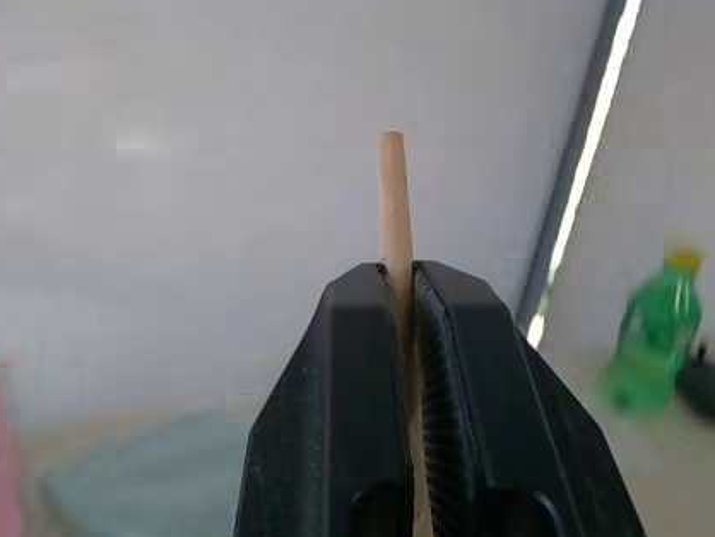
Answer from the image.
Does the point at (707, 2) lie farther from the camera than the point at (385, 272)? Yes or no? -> Yes
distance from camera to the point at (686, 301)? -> Roughly 59.5 centimeters
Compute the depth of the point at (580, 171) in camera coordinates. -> Roughly 92.4 centimeters
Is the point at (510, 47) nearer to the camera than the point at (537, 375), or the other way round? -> The point at (537, 375)
